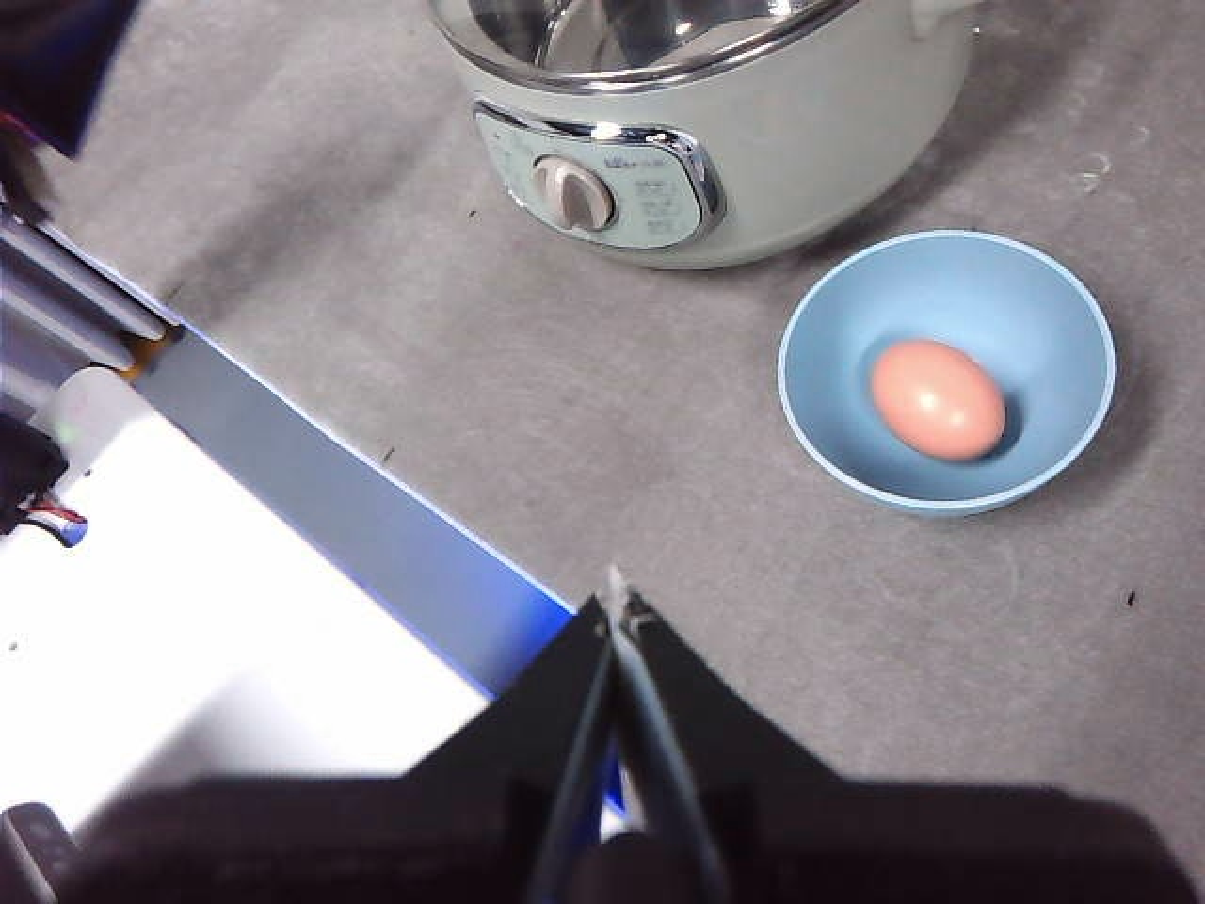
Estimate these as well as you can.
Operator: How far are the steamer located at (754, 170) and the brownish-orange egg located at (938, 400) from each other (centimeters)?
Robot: Roughly 12.0 centimeters.
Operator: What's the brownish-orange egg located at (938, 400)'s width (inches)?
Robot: Something like 2.3 inches.
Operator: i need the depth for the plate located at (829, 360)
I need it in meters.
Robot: It's roughly 0.368 meters from the lens.
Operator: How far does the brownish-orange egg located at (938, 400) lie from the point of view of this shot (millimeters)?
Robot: Around 341 millimeters.
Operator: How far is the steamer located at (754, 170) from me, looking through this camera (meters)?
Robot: Somewhere near 0.352 meters.
